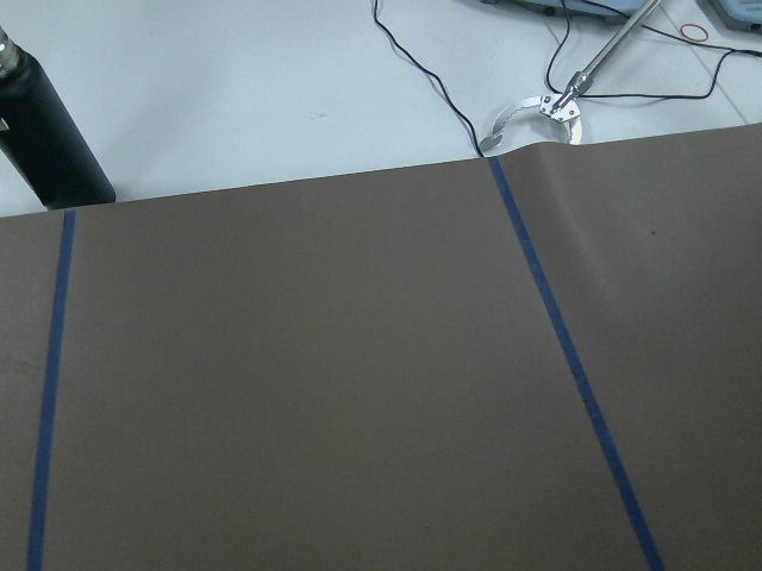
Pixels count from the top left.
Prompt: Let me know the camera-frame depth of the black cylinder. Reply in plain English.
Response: Maybe 0.542 m.

